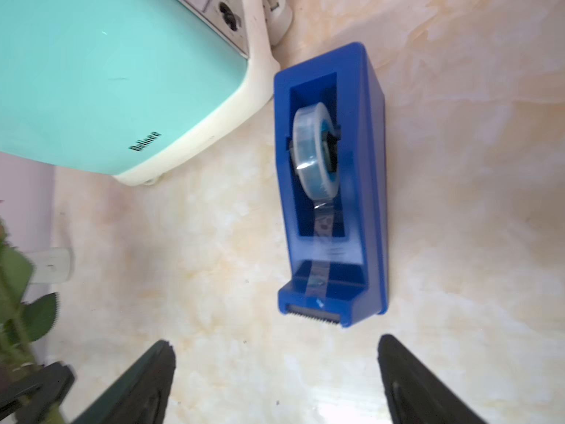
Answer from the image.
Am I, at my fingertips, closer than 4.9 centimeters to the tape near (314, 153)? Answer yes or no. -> No.
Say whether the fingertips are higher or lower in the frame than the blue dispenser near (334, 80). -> Lower.
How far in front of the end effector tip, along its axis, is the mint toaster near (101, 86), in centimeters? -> Approx. 13.7 centimeters.
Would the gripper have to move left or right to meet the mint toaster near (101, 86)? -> Left.
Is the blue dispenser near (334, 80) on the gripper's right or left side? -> Right.
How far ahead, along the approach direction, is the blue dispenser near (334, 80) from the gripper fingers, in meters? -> Approx. 0.099 meters.
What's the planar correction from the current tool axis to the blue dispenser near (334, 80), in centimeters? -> 3.3 centimeters right and 8.8 centimeters up.
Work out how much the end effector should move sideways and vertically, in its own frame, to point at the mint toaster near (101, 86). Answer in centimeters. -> 12.9 centimeters left and 8.4 centimeters up.
